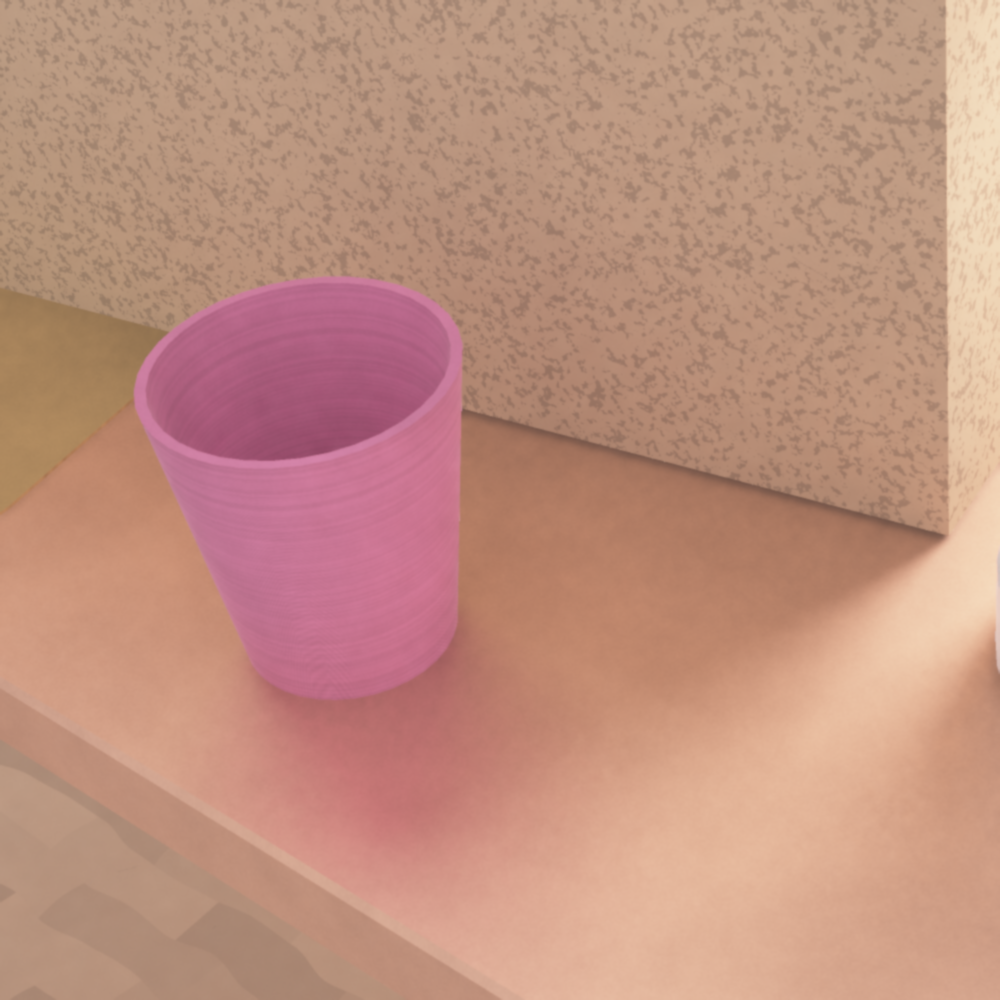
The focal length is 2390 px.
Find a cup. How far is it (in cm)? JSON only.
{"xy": [337, 524], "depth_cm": 59.0}
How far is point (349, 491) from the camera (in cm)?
58.4
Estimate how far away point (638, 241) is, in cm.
65.7
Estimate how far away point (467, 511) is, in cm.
69.6
